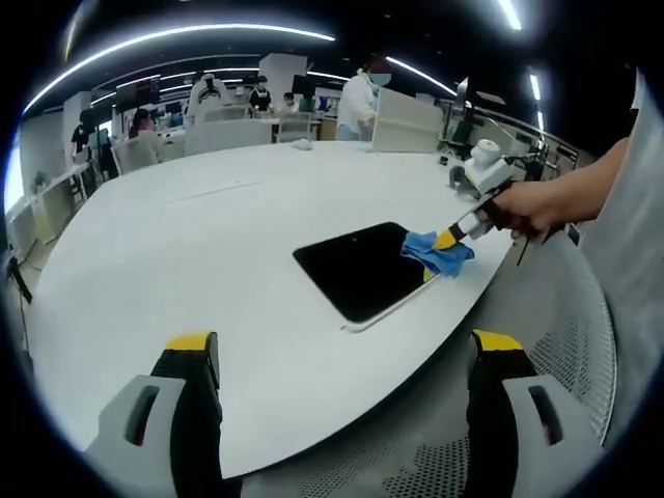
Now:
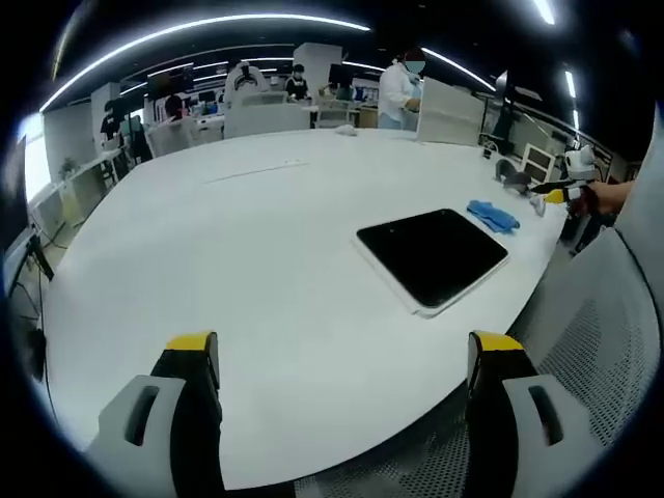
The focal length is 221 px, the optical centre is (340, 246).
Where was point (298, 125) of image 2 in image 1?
[257, 140]
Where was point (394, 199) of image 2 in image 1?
[337, 216]
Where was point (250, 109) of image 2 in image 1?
[211, 125]
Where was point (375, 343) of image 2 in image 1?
[304, 356]
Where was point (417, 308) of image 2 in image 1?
[345, 324]
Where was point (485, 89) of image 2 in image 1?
[448, 96]
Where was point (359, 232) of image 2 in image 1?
[296, 252]
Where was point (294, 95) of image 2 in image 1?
[257, 107]
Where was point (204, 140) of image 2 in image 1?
[168, 156]
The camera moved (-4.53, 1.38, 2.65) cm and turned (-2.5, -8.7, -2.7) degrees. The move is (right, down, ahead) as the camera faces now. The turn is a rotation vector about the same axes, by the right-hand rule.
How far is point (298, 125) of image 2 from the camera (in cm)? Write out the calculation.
Same point in image 1: (257, 140)
Lens distortion: too large to triangulate
Depth by eye ~ 113.4 cm
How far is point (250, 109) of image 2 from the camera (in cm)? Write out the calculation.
Same point in image 1: (211, 125)
Lens distortion: too large to triangulate
Depth by eye ~ 100.1 cm
